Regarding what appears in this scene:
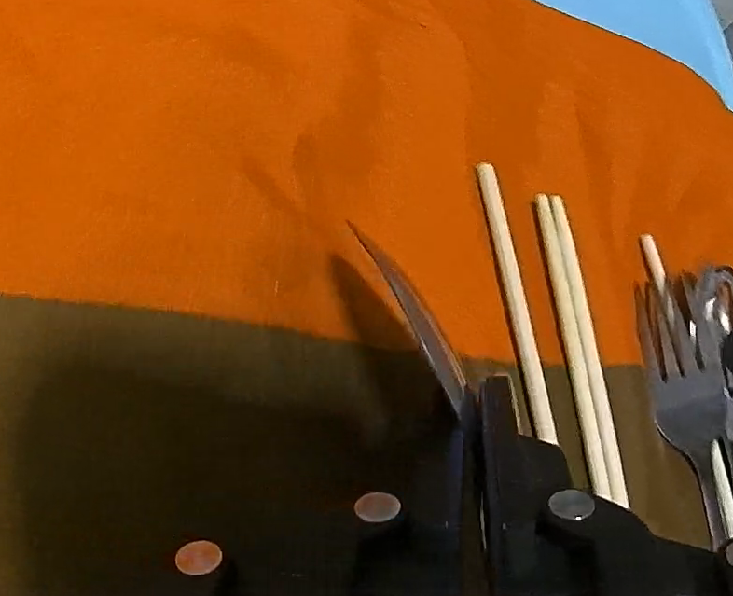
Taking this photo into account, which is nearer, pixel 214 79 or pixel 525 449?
pixel 525 449

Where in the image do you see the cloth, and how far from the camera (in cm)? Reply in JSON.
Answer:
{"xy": [152, 82], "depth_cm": 13.4}

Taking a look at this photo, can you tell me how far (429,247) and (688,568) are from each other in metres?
0.104

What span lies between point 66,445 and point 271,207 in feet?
0.241

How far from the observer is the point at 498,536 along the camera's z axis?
0.243ft

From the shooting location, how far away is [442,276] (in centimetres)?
14.8

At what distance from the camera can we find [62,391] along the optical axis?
0.107 m

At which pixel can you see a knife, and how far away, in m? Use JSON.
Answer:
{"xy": [418, 310], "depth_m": 0.134}

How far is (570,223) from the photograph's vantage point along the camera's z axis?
0.560ft

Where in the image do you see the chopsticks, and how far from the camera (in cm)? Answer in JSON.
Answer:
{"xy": [573, 335], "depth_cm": 15.1}

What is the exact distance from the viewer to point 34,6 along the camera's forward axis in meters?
0.124

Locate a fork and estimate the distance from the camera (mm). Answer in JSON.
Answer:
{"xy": [683, 380], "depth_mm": 159}

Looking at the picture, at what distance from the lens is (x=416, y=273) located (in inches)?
5.73

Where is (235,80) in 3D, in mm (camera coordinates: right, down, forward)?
(-37, -56, 143)

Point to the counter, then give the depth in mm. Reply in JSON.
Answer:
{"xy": [104, 62], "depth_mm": 130}

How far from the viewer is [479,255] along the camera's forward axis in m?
0.155

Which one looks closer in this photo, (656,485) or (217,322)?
(217,322)

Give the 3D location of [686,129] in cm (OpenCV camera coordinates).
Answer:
(14.1, -7.5, 21.9)

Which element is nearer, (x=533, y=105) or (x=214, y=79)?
(x=214, y=79)

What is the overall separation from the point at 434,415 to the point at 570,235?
0.071 m

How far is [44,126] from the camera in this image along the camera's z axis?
120mm

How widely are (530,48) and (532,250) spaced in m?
0.085
